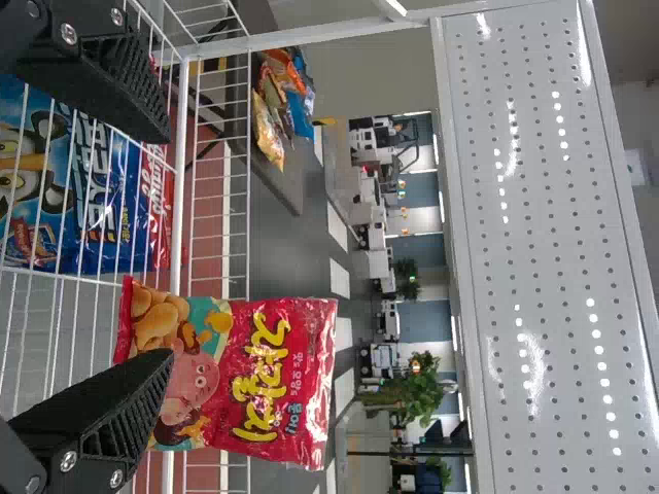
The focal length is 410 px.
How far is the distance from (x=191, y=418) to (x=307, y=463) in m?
0.129

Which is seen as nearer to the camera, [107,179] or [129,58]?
[129,58]

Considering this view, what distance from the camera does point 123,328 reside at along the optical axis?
402 millimetres

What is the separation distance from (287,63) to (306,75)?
0.423 metres

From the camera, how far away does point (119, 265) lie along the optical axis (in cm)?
45.8

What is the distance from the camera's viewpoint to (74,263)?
439 mm

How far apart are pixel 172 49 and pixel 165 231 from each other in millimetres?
258

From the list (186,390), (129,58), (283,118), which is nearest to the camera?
(129,58)

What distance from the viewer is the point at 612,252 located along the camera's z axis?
1.373ft

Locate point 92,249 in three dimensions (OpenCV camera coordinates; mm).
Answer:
(-265, 5, 442)

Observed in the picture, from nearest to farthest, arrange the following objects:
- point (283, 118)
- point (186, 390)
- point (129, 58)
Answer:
point (129, 58)
point (186, 390)
point (283, 118)

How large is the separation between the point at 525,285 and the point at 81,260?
475 millimetres

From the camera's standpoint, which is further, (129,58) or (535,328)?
(535,328)

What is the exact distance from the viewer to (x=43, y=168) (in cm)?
43.3

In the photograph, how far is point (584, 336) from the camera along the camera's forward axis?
1.333 ft

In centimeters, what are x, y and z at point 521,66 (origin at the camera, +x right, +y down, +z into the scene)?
(22.3, -21.3, 48.0)

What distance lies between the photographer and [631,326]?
0.401m

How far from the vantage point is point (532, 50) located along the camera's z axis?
48.1cm

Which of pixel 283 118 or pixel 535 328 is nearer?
pixel 535 328

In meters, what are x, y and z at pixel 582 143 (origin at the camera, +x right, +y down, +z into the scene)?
(0.276, -0.113, 0.448)

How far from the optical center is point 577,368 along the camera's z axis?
0.405m

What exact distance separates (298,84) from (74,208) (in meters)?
1.187

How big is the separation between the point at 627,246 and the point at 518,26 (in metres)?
0.291
